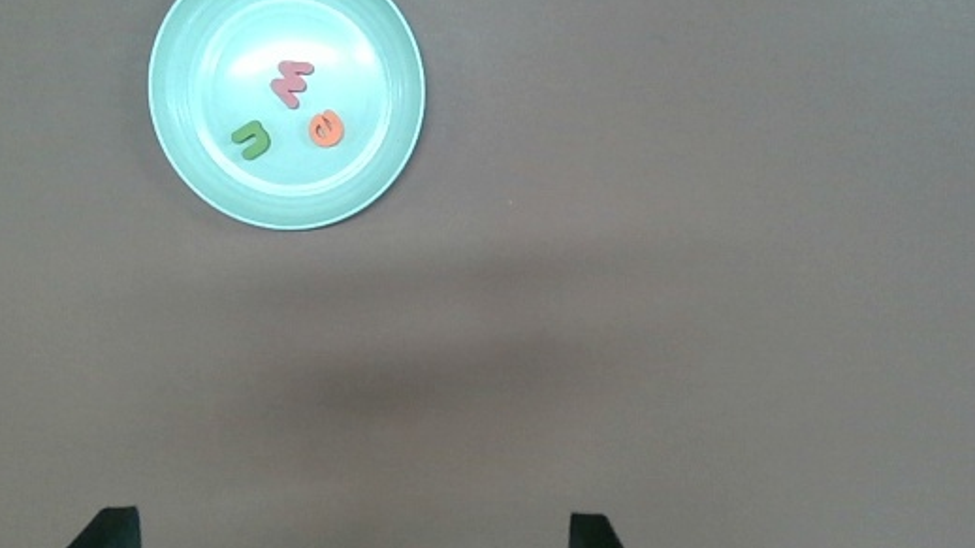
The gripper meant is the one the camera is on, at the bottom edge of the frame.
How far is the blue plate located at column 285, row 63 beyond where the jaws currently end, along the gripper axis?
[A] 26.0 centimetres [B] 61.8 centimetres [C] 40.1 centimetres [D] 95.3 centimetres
C
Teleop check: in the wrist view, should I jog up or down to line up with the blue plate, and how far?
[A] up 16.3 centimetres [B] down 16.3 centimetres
A
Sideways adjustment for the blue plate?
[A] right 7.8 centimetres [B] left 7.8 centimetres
B
